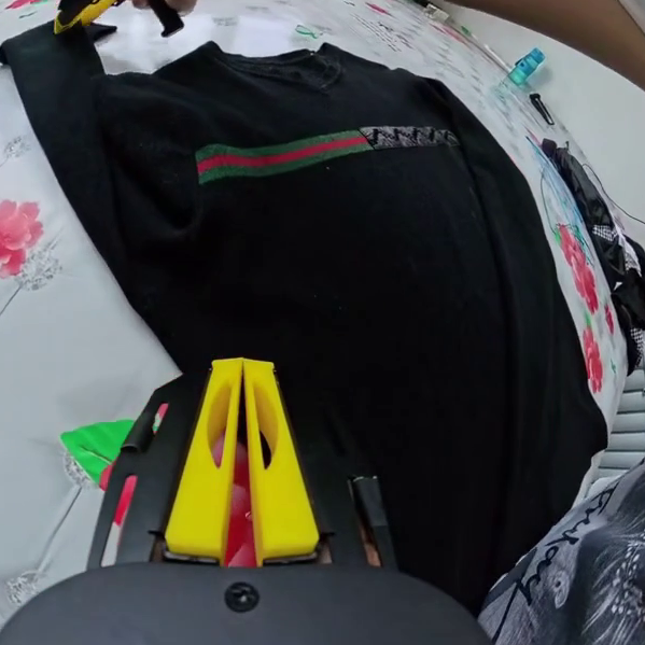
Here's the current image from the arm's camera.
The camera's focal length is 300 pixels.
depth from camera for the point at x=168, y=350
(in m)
The camera is 0.154 metres from the point at x=168, y=350.
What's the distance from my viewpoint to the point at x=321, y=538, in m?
0.060 metres.
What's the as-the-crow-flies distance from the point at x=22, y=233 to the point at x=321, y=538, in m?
Around 0.242 metres.
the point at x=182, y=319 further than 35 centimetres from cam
No
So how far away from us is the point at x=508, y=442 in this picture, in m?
Roughly 0.247 metres from the viewpoint.
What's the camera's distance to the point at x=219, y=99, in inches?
8.8 inches or so.
